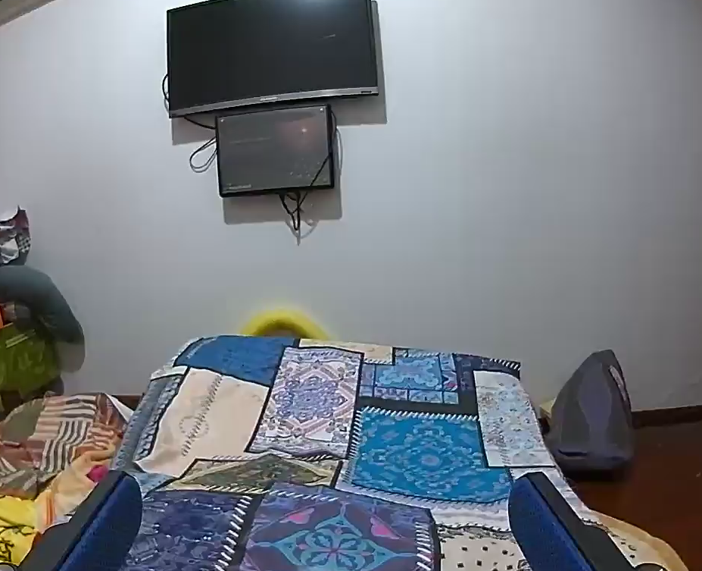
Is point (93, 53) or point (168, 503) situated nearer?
point (168, 503)

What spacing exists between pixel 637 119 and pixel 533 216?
611 mm

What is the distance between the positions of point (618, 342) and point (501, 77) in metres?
1.081

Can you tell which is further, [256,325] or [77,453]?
[256,325]

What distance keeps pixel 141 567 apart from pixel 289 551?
15.7cm

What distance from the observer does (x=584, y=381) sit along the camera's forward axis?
1528 millimetres

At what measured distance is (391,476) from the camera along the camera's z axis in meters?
0.657

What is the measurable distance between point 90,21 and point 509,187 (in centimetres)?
177.2

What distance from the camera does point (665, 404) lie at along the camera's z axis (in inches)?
65.69

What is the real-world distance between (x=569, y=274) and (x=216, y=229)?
1287 mm

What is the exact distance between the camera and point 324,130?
1.483 meters

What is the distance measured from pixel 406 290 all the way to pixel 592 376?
75.5 centimetres

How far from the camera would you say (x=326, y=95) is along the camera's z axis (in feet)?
4.809

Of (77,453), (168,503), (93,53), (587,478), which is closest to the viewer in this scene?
(168,503)

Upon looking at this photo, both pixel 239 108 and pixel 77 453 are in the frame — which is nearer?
pixel 77 453

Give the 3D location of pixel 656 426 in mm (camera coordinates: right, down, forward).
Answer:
(1355, 558, 1664)

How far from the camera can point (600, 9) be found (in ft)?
4.586

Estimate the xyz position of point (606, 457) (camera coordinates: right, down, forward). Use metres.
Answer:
(0.851, 0.530, 1.298)

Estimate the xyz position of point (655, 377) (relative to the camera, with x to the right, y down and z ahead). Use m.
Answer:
(1.294, 0.335, 1.649)

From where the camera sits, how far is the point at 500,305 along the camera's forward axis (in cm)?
163.1

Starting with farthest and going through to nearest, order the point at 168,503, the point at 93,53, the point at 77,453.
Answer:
the point at 93,53 → the point at 77,453 → the point at 168,503

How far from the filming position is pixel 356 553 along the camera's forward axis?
1.335ft

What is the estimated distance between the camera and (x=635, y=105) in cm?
145.6
